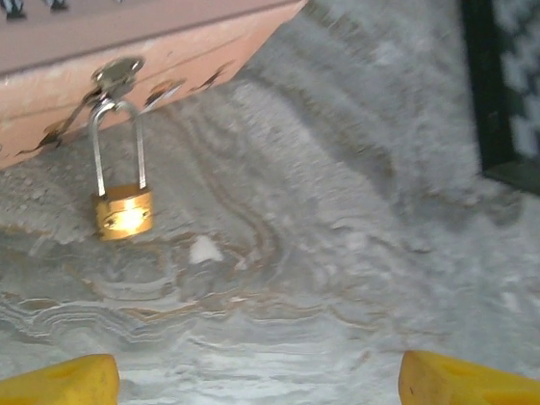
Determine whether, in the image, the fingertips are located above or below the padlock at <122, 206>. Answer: below
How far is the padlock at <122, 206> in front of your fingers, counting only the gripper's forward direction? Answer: roughly 10.7 centimeters
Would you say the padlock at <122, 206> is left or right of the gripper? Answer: left
